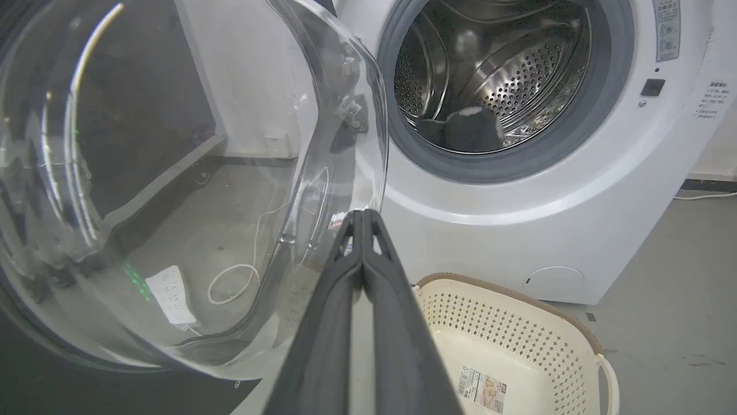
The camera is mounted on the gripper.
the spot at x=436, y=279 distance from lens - 53.6 cm
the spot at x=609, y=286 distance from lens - 55.4 cm
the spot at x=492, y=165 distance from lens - 48.3 cm
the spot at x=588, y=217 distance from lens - 46.9 cm
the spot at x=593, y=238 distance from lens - 49.3 cm
